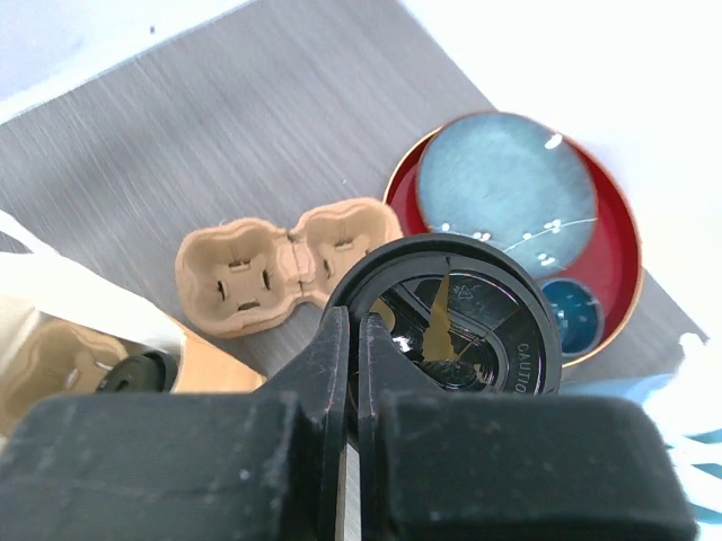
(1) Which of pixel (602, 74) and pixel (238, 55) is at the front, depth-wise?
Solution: Pixel (602, 74) is closest.
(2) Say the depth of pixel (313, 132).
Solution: I'd estimate 52.6 centimetres.
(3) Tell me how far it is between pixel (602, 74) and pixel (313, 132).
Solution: Estimated: 32.6 centimetres.
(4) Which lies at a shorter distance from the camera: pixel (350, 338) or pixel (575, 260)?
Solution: Pixel (350, 338) sits closer.
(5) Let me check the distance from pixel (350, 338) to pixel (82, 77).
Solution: Around 57.4 centimetres, point to point.
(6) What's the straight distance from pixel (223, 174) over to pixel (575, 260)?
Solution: Just about 41.4 centimetres.
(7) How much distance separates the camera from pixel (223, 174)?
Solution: Depth: 49.9 centimetres.
